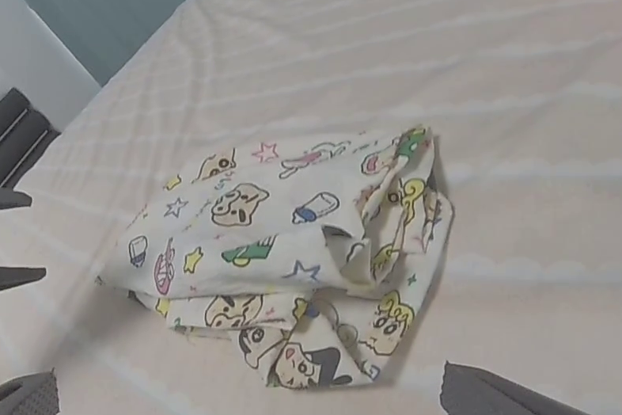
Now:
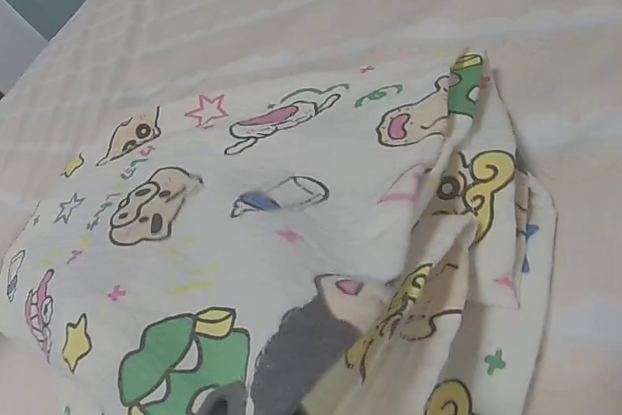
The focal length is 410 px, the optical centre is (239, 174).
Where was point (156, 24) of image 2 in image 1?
[216, 83]
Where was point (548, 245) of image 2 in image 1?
[446, 227]
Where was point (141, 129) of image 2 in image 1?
[222, 162]
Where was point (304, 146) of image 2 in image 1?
[324, 175]
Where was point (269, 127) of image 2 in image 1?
[304, 163]
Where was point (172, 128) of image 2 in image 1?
[244, 162]
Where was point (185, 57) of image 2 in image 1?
[242, 113]
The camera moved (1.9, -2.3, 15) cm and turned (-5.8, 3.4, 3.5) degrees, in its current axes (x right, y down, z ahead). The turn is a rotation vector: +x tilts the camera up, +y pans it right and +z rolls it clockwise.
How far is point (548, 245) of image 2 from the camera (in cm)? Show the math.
In image 1: (446, 227)
Lens distortion: too large to triangulate
Depth by eye: about 12.1 cm
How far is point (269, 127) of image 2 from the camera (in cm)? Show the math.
In image 1: (304, 163)
Lens distortion: small
With the camera's turn undone = (304, 163) rotated by (5.8, -3.4, -3.5) degrees = (278, 118)
Disparity in x = 278 - 269 = 9 px, too small to triangulate
Depth by eye: about 19.2 cm
